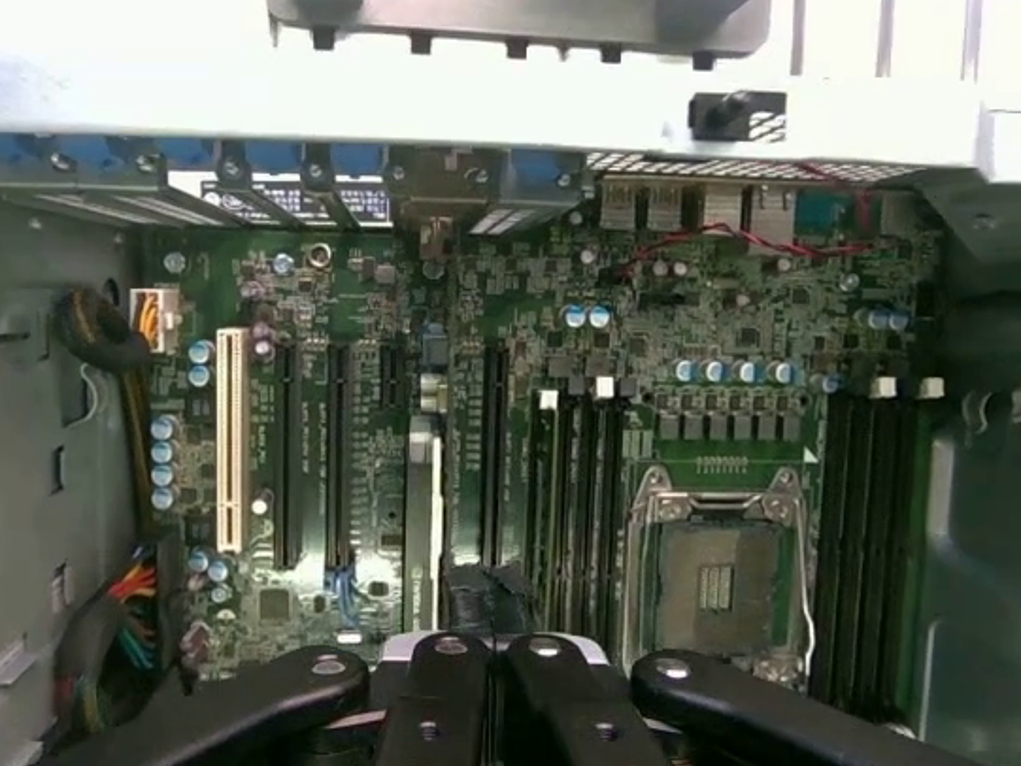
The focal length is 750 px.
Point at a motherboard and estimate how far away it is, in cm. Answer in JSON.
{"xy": [578, 404], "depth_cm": 29.0}
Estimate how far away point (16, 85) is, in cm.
13.6
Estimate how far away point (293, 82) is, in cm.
13.9
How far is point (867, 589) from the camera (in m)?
0.31
